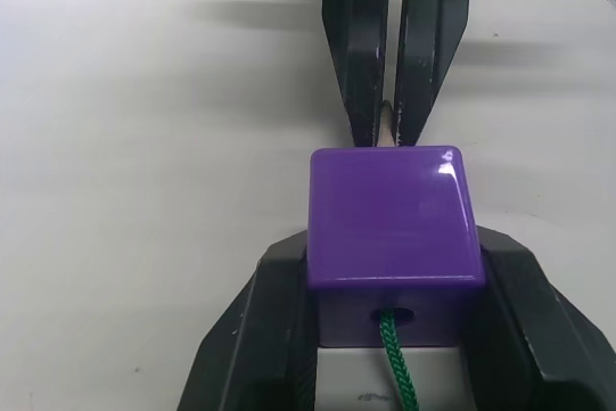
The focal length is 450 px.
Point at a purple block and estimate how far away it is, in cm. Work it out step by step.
Location: (393, 235)
Endpoints: (307, 248), (478, 245)
Apparent size = sqrt((478 - 307)^2 + (248 - 245)^2) = 171 px
Physical size: about 2.9 cm
Depth = focal length * physical size / apparent size = 450 * 2.9 / 171 = 7.6 cm
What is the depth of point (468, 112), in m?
0.130
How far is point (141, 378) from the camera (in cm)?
8.6
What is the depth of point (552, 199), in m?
0.112
